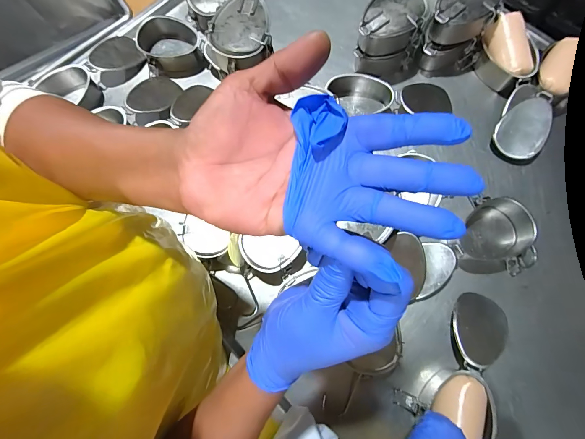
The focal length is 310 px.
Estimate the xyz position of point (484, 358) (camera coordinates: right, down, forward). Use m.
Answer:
(0.377, 0.272, 0.601)

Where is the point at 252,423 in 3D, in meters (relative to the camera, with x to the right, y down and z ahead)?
(-0.035, 0.178, 0.268)

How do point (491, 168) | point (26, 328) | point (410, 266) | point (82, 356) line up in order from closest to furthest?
point (26, 328) < point (82, 356) < point (410, 266) < point (491, 168)

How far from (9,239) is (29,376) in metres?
0.088

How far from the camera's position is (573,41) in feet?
2.299

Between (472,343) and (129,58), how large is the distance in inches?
41.26

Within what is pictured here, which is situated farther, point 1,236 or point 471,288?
point 471,288

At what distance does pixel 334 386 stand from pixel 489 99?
792 millimetres

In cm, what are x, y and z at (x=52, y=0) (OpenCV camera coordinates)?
(-108.7, -99.2, 138.9)

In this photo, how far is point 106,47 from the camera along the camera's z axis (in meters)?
0.804

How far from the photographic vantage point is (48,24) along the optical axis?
1469mm

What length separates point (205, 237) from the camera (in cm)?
64.6

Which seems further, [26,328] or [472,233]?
[472,233]

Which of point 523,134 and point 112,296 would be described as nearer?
point 112,296

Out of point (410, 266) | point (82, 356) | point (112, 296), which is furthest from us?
point (410, 266)

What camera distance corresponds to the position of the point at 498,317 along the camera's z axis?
618 mm

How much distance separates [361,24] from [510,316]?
72.4 centimetres

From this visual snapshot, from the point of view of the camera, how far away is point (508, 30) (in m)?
0.715

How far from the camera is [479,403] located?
557mm

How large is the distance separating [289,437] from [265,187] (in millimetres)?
417

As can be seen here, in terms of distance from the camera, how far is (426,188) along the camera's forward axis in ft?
0.621

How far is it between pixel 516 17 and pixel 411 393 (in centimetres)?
86.5

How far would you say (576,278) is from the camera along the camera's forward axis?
2.104 feet
